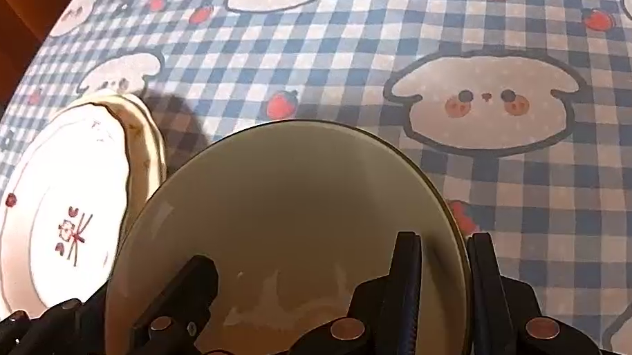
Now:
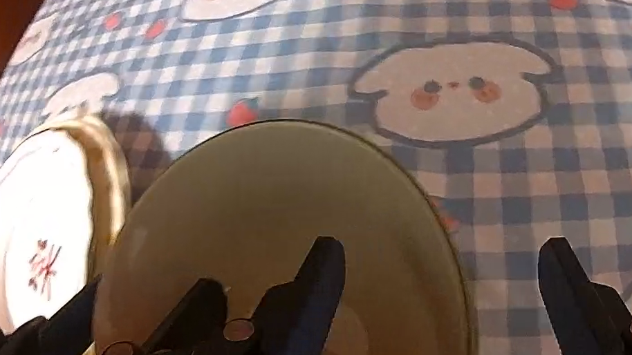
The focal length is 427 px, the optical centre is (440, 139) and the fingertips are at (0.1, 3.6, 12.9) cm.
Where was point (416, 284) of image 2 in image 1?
[436, 285]
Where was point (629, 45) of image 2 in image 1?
out of view
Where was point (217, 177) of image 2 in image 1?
[245, 165]
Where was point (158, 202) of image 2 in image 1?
[186, 182]
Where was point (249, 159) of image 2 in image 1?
[276, 154]
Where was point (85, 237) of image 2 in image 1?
[120, 210]
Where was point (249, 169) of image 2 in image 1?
[276, 163]
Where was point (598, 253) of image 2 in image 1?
[607, 268]
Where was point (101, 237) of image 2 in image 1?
[134, 211]
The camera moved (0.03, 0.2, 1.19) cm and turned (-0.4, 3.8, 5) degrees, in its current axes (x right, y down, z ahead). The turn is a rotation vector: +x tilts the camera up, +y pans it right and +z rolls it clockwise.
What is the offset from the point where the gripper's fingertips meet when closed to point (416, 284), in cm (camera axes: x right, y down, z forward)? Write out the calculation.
Match in image 1: (436, 285)
Lens distortion: small
With the camera's turn undone = (436, 285) rotated by (0.4, -3.8, -5) degrees = (420, 283)
Disparity in x = 420 - 416 = 4 px, too small to triangulate
Estimated depth ~ 12.0 cm
Right of the camera = (x - centre x) * depth / focal length = (416 - 440) * 12.0 / 427 = -0.7 cm
Down from the camera = (y - centre y) * depth / focal length = (284 - 139) * 12.0 / 427 = 4.1 cm
From the fingertips = (right, down, depth) - fingertips = (-0.7, 4.1, 12.0) - (0.1, 3.6, 12.9) = (-0.8, 0.5, -0.9) cm
Between the fingers? yes
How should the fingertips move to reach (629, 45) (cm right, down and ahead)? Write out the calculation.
Match in image 1: out of view, so can't triangulate
Estimated depth ~ 26.6 cm
Right of the camera ~ 12.9 cm
Down from the camera ~ -6.4 cm
From the fingertips = (right, down, depth) - fingertips = (12.9, -6.4, 26.6) - (0.1, 3.6, 12.9) = (12.8, -10.0, 13.7) cm
Between the fingers? no
